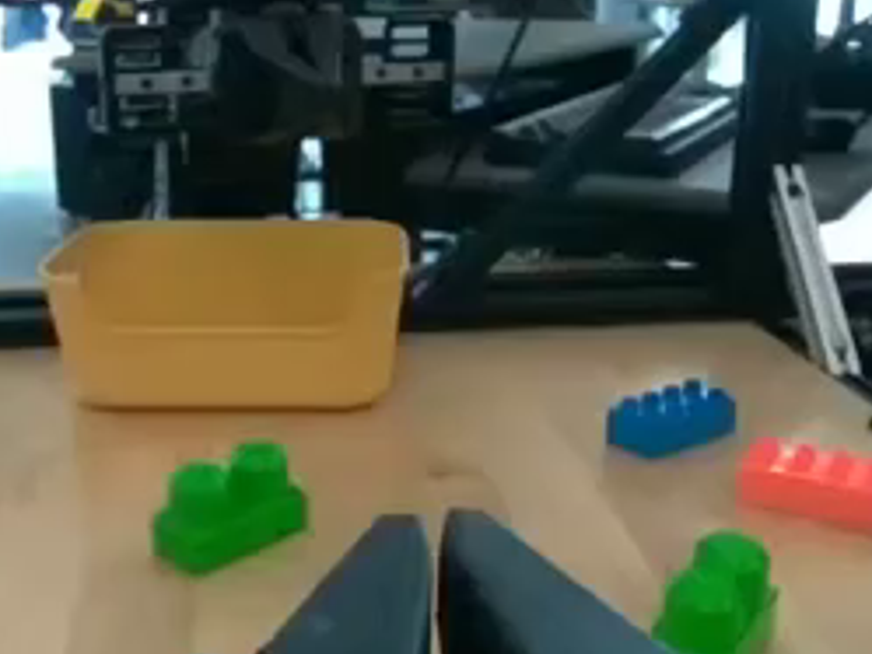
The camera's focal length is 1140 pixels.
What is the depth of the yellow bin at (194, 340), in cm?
60.8
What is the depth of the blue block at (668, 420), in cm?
62.6
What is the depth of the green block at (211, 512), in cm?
49.1
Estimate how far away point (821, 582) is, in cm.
46.1
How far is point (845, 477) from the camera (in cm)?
50.9
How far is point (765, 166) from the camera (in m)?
0.756
